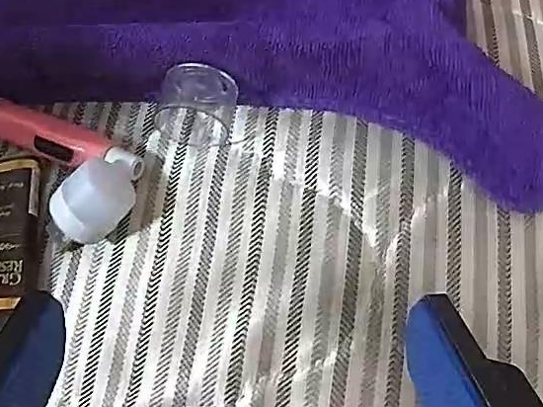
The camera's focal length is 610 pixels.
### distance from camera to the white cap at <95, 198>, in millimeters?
193 mm.

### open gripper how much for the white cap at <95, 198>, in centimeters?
3.2 cm.

